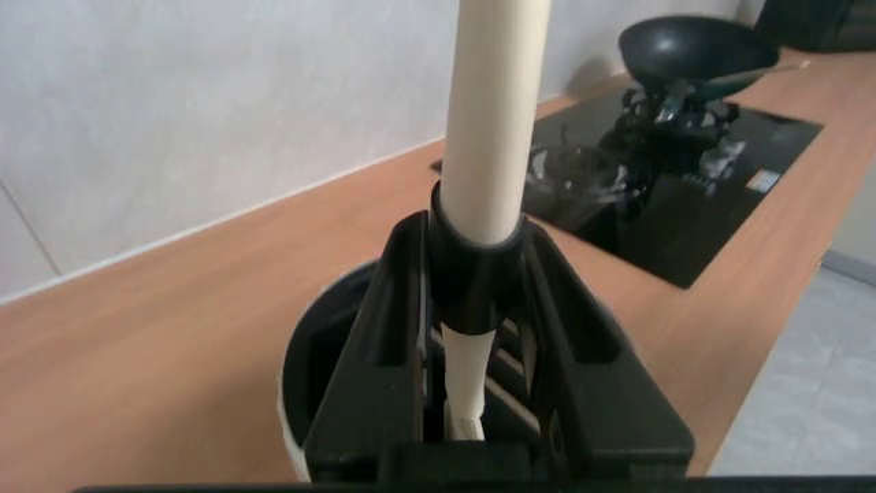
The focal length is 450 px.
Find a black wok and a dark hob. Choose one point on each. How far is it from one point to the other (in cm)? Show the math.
Black wok: pixel (689, 48), depth ≈ 83.6 cm
Dark hob: pixel (659, 207), depth ≈ 59.0 cm
Gap across the image ≈ 37.4 cm
Depth gap = 83.6 − 59.0 = 24.6 cm
Distance = √(gap across the image² + depth gap²) = √(37.4² + 24.6²) = 44.8 cm
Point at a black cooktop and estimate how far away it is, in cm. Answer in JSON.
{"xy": [667, 238], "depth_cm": 54.3}
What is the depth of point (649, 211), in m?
0.583
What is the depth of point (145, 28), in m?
0.427
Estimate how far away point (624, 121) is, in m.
0.767
